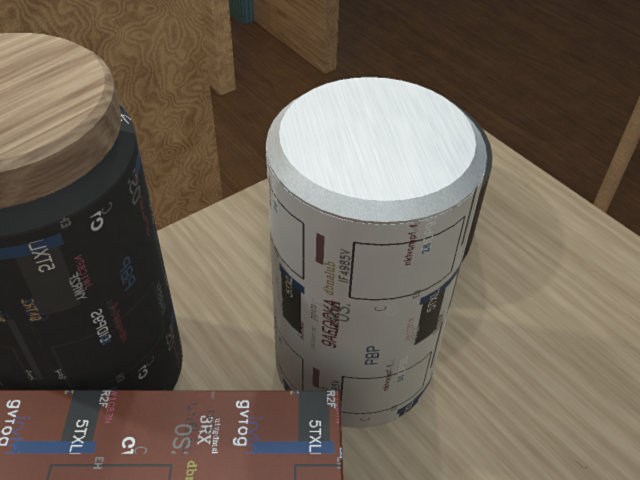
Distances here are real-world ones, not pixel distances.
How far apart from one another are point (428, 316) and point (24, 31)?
1.589ft

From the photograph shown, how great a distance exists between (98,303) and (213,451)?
5.7 centimetres

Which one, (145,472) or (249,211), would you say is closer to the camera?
(145,472)

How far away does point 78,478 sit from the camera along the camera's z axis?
204 millimetres

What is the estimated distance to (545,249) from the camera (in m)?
0.340

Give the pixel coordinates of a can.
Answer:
[368, 239]

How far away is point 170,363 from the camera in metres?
0.266

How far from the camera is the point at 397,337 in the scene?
0.742ft

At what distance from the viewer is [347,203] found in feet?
0.608

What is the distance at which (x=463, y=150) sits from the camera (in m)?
0.200

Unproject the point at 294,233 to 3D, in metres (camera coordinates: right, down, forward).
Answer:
(-0.007, -0.002, 0.203)

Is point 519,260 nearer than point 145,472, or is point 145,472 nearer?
point 145,472

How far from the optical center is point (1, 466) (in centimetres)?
20.6

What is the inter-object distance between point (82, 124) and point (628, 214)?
1558 millimetres

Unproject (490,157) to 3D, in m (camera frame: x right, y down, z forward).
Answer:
(0.077, -0.037, 0.313)

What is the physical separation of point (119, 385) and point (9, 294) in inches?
2.44

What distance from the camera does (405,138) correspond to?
0.665 feet

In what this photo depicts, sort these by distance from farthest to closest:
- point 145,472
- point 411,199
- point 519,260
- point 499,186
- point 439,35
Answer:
1. point 439,35
2. point 499,186
3. point 519,260
4. point 145,472
5. point 411,199
